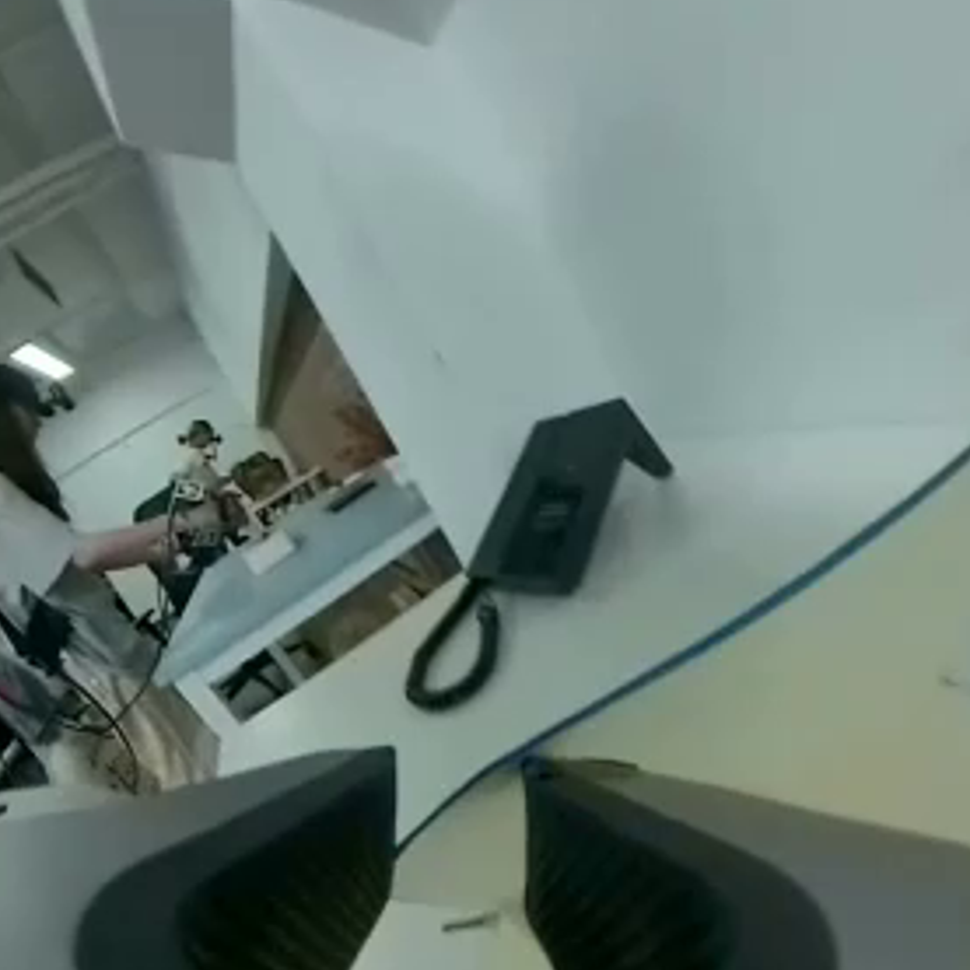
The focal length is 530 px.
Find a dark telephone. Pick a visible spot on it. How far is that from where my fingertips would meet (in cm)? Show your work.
Where the fingertips would meet: pixel (429, 745), depth ≈ 10.7 cm
Dark telephone: pixel (537, 544), depth ≈ 44.6 cm
Ahead = object depth - fingertip depth = 44.6 - 10.7 = 33.9 cm
Right of the fingertips ≈ 7.1 cm
Down from the fingertips ≈ -1.2 cm
Total distance = √(ahead² + right² + down²) = √(33.9² + 7.1² + (-1.2)²) = 34.7 cm
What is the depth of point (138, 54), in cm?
52.3
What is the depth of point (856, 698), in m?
0.196
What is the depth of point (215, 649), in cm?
92.0
